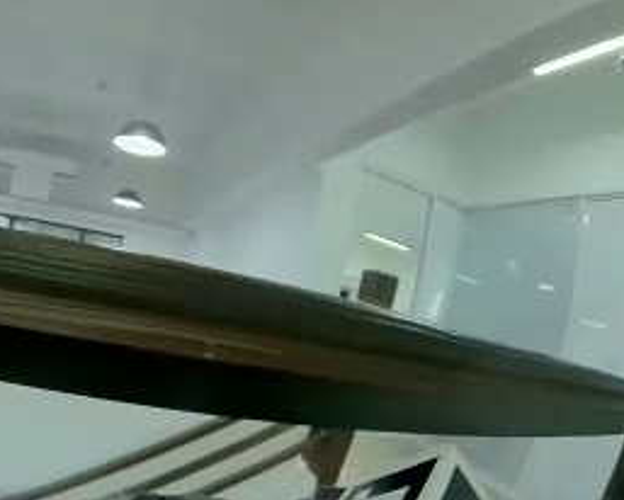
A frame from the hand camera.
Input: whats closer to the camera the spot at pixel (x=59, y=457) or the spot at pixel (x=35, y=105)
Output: The spot at pixel (x=59, y=457)
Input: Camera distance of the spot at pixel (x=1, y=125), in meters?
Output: About 4.8 m
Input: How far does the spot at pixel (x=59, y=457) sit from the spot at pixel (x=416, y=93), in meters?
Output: About 2.5 m
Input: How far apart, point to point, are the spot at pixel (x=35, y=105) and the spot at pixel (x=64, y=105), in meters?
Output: About 0.5 m
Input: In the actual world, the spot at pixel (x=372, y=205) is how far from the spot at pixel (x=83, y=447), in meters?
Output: About 3.2 m
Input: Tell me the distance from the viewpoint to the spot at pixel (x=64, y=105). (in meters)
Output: About 4.5 m
